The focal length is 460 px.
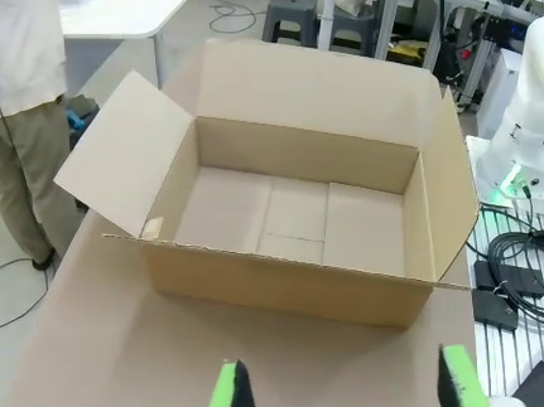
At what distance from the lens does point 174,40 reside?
2925mm

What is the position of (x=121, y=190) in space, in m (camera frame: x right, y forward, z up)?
(-0.181, 0.532, 0.017)

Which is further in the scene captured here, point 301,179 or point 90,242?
point 301,179

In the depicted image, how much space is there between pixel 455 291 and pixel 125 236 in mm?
489

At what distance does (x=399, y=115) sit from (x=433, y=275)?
265mm

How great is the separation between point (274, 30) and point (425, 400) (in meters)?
2.454

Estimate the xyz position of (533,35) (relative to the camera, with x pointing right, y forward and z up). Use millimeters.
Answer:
(518, 777, 350)

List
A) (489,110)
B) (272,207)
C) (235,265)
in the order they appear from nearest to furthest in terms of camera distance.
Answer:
(235,265) → (272,207) → (489,110)

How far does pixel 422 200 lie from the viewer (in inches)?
24.12

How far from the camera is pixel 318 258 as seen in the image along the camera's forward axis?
0.646m

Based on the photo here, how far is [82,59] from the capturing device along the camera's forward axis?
275.2cm

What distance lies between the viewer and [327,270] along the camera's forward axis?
1.638ft

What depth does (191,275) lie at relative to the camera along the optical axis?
1.800ft

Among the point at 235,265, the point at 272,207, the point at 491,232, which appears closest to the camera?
the point at 235,265

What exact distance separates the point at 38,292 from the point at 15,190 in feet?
1.449

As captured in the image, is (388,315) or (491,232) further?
(491,232)

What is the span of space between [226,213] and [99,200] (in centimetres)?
23.3

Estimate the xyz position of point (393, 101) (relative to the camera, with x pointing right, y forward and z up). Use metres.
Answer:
(0.179, 0.658, 0.155)

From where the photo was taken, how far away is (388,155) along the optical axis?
686 millimetres

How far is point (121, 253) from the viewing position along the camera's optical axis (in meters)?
0.634

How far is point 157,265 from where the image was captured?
0.545 meters

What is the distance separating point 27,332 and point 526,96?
168.2cm

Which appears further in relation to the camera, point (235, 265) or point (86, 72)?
point (86, 72)
